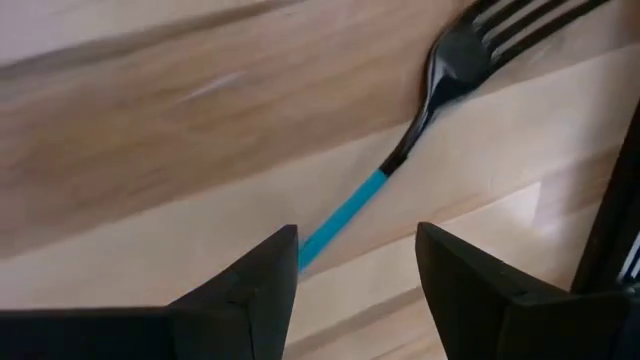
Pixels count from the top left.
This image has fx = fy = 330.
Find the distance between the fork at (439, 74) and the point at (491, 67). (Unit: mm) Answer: 21 millimetres
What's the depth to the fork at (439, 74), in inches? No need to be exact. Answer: 4 inches
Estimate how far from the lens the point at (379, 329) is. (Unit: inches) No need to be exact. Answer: 7 inches
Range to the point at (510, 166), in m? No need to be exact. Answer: 0.14 metres
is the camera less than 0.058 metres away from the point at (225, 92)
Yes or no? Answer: no
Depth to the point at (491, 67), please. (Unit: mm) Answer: 110 millimetres
